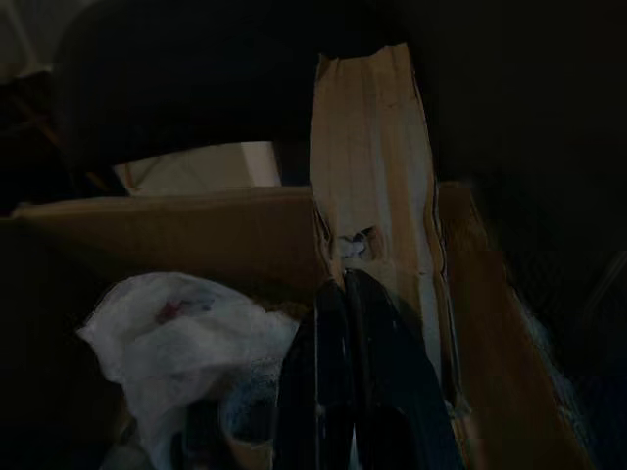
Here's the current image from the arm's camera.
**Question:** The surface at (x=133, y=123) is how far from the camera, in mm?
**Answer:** ~458 millimetres

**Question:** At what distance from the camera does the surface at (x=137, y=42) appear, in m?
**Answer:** ~0.431 metres

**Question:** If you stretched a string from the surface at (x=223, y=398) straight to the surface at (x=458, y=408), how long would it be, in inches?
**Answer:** ~10.3 inches

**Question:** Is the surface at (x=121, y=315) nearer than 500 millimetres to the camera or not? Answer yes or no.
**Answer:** yes

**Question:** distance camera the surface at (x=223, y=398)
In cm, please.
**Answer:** ~31.4 centimetres

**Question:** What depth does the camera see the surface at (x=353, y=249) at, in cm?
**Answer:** ~11.7 centimetres

